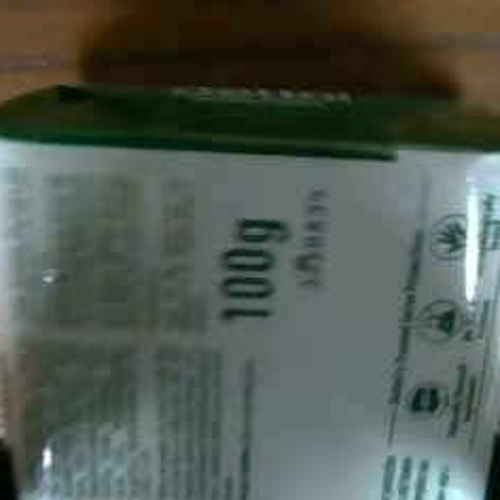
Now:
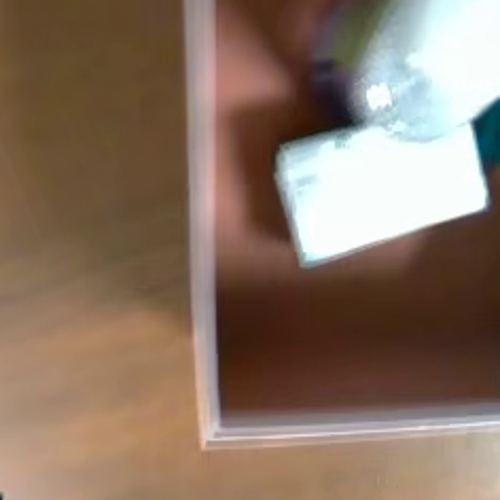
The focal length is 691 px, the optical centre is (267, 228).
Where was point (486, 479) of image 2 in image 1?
out of view
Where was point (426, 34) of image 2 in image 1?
out of view
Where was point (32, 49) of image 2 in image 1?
out of view
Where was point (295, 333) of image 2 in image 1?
out of view
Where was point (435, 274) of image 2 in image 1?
out of view
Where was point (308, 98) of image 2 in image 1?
out of view
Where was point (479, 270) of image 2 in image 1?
out of view
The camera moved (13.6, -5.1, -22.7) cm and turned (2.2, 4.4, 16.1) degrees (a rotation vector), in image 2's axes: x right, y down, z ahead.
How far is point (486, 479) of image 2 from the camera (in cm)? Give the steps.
Match in image 1: out of view, so can't triangulate
Depth ≈ 38.0 cm
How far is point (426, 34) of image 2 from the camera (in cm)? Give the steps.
Match in image 1: out of view, so can't triangulate
Depth ≈ 18.1 cm
